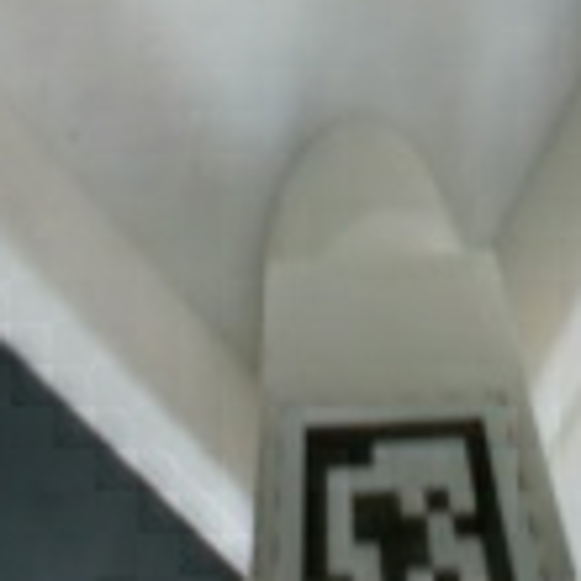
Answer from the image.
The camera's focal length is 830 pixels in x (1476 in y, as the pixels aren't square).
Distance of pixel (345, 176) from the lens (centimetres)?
That's 13.3 centimetres.
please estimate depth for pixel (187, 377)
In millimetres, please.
Around 130 millimetres.
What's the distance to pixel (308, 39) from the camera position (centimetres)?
13.5 centimetres from the camera.
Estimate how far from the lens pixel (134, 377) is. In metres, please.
It's 0.119 metres away.
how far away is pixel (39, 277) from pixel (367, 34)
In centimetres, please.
Just about 5.6 centimetres.
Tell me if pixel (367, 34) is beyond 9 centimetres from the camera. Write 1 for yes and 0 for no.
1
